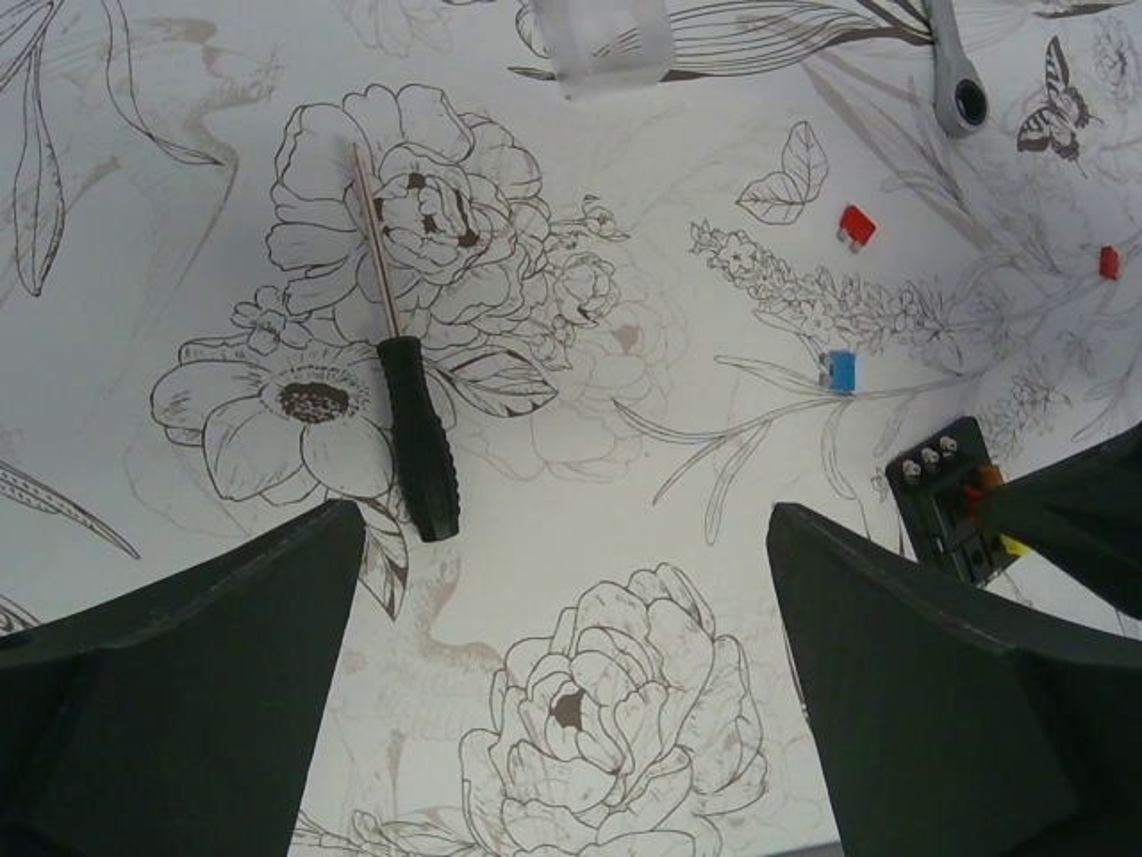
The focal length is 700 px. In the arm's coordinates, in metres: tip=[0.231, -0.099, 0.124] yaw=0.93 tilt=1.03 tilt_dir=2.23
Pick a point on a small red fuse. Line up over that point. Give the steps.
Small red fuse: at (853, 231)
Where the gripper would land: (434, 507)
Gap right in the image ≈ 0.214 m
Gap up in the image ≈ 0.137 m
Image right, in the arm's axes = (cos(yaw), sin(yaw)) = (cos(0.93), sin(0.93)) = (0.598, 0.802)
Image up, in the arm's axes = (-sin(yaw), cos(yaw)) = (-0.802, 0.598)
Move = gap right × image right + gap up × image up = 0.214 × (0.598, 0.802) + 0.137 × (-0.802, 0.598) = (0.018, 0.254) m
Target = tip + move = (0.231, -0.099) + (0.018, 0.254) = (0.249, 0.155) m
Distance to move = √(0.018² + 0.254²) = 0.255 m
Lined up before moving (within 0.02 m)? 0.255 ≥ 0.02, so no
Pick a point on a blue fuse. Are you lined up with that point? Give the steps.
Blue fuse: at (839, 365)
Where the gripper would land: (434, 507)
Gap right in the image ≈ 0.202 m
Gap up in the image ≈ 0.067 m
Image right, in the arm's axes = (cos(yaw), sin(yaw)) = (cos(0.93), sin(0.93)) = (0.598, 0.802)
Image up, in the arm's axes = (-sin(yaw), cos(yaw)) = (-0.802, 0.598)
Move = gap right × image right + gap up × image up = 0.202 × (0.598, 0.802) + 0.067 × (-0.802, 0.598) = (0.067, 0.202) m
Target = tip + move = (0.231, -0.099) + (0.067, 0.202) = (0.298, 0.103) m
Distance to move = √(0.067² + 0.202²) = 0.213 m
Lined up (within 0.02 m)? 0.213 ≥ 0.02, so no
